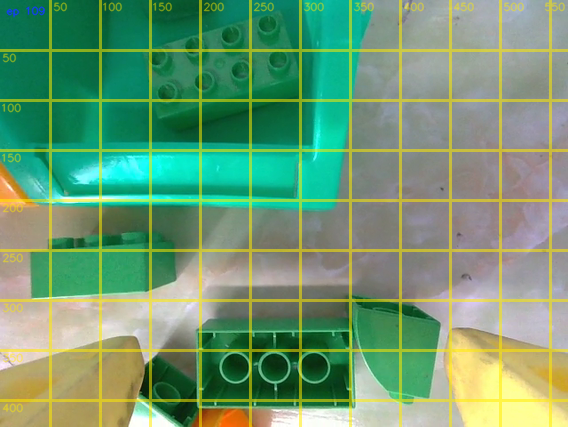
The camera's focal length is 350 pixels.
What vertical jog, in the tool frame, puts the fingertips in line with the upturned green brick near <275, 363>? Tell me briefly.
Estimate: 46 mm down.

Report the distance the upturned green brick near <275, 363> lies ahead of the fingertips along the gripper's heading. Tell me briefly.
37 mm or so.

